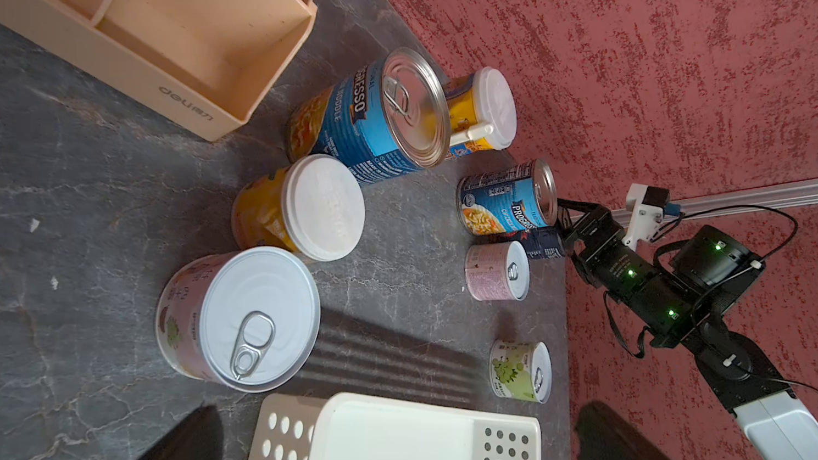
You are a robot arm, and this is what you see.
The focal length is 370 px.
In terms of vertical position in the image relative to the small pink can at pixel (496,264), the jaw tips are further down.
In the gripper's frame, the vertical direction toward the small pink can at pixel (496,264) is down.
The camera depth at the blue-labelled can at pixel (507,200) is 0.480 m.
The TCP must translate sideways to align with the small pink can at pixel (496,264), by 0.129 m to the right.
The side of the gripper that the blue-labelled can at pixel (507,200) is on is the right.
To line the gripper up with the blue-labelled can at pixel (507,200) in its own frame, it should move 0.141 m to the right and 0.115 m down.
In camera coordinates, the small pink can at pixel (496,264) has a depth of 0.490 m.
